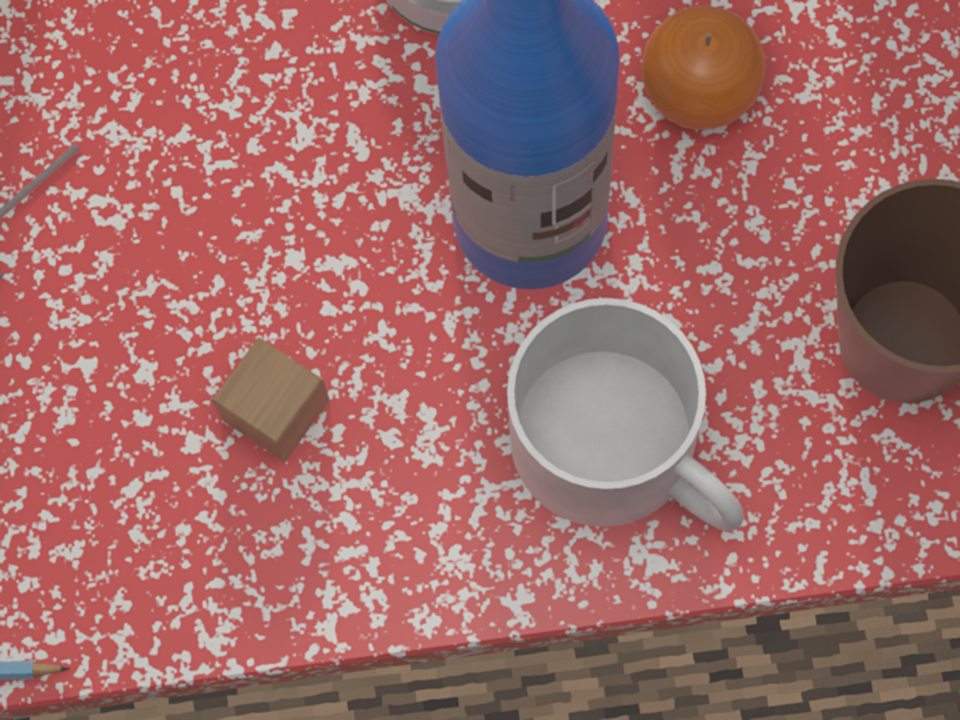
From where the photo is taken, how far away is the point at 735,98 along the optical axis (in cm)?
107.2

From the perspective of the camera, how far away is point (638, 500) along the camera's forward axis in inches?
39.98

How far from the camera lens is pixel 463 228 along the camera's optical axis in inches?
41.59

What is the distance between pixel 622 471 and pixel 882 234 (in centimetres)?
16.4

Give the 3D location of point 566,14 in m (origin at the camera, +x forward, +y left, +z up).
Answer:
(0.874, -0.034, 0.135)

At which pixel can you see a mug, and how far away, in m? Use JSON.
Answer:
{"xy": [612, 417], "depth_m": 1.067}

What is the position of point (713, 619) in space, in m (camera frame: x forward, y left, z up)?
(1.061, -0.110, -0.123)

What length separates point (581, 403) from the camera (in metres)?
1.069

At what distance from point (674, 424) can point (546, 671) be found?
2.422 feet

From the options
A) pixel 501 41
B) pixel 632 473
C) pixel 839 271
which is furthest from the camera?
pixel 632 473

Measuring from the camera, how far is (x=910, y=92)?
3.659 ft

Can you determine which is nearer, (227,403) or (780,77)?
(227,403)

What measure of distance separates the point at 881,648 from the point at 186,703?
1.805ft

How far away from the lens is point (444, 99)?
3.033 ft

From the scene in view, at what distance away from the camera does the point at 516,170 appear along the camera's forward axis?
0.942m

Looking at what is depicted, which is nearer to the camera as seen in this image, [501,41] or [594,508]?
[501,41]

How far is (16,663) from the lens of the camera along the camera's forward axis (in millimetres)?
1038

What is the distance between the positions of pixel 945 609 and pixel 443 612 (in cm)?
82.9
